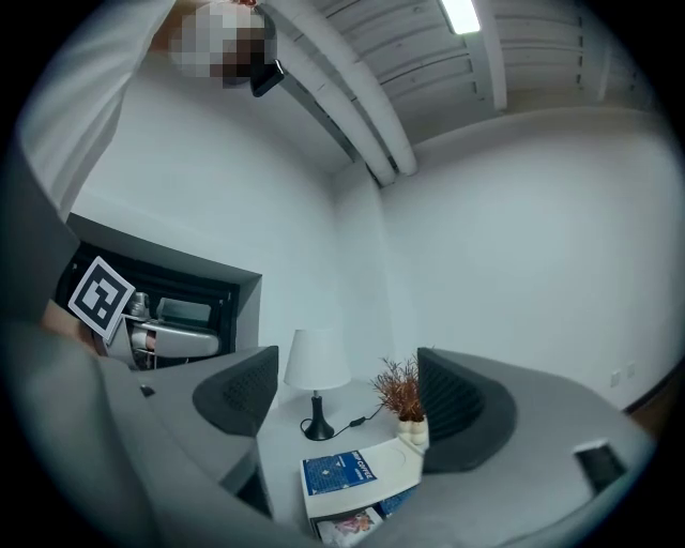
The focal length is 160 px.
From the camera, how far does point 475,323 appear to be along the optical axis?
802 mm

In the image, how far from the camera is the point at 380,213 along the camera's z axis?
1.219 metres

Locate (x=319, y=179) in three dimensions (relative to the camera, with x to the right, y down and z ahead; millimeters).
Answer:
(-230, -833, 1336)

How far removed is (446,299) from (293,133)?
67.70 inches

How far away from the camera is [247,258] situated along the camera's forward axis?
0.652m

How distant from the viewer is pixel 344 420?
1.535ft

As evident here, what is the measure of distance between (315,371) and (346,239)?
3.288ft

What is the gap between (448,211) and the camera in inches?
39.98

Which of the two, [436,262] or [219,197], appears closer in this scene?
[219,197]

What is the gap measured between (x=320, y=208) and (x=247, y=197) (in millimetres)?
614

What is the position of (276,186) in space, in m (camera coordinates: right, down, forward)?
(-0.424, -0.526, 0.893)

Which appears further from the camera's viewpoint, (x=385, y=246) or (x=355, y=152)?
(x=355, y=152)

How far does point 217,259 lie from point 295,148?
1182mm

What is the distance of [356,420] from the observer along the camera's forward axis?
436 millimetres

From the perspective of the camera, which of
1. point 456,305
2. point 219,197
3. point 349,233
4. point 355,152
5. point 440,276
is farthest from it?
point 355,152

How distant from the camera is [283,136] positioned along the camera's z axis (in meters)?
1.047

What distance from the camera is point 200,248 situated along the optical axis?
0.486 metres
